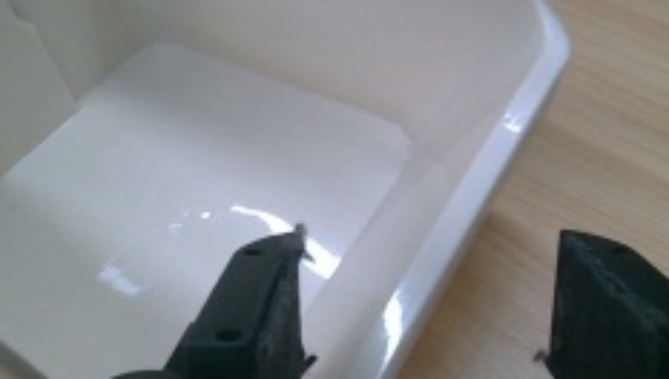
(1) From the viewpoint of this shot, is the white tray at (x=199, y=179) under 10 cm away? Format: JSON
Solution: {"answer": false}
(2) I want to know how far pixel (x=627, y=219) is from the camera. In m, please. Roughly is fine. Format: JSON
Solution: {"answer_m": 0.18}
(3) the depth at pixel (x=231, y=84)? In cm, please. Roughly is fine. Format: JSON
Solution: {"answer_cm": 23}
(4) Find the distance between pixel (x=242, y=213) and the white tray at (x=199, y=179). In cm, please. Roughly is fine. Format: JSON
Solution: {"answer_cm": 2}
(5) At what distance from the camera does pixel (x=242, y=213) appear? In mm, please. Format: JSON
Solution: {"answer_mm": 195}
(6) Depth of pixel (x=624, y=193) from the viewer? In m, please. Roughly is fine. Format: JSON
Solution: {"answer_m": 0.19}
